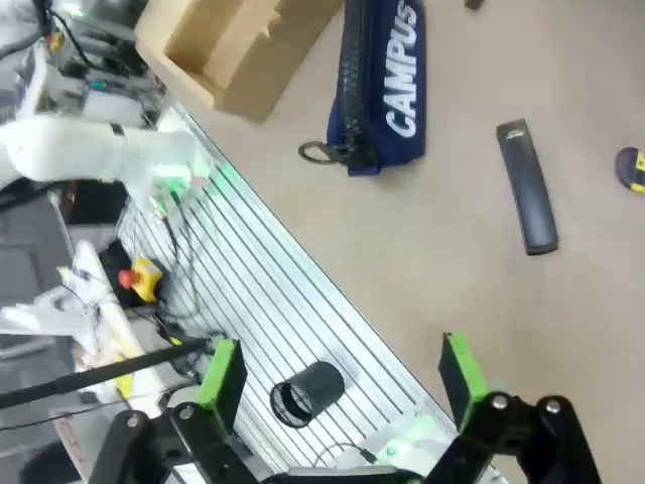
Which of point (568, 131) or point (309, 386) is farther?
point (309, 386)

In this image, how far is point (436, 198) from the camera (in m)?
0.343

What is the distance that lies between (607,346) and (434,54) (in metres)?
0.339

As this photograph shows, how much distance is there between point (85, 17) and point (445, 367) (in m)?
2.402

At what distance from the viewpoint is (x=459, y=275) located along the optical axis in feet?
1.100

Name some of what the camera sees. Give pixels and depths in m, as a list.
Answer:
- navy pouch (383,81): 0.316 m
- stapler (526,187): 0.257 m

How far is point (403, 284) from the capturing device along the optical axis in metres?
0.366

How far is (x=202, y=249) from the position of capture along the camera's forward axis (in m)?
0.735

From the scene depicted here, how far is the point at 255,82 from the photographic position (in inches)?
15.46

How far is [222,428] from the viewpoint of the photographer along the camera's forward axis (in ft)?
0.344

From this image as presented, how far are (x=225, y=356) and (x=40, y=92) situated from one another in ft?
7.767

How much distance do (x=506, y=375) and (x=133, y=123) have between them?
256.3 cm

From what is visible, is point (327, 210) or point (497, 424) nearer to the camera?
point (497, 424)

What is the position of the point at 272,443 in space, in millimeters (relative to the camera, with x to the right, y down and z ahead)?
(-103, 398, 667)

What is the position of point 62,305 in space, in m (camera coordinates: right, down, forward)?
(-0.737, 0.158, 0.834)

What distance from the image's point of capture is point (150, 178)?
672 mm

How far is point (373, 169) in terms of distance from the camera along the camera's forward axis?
310mm

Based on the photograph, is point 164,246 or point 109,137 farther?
point 164,246
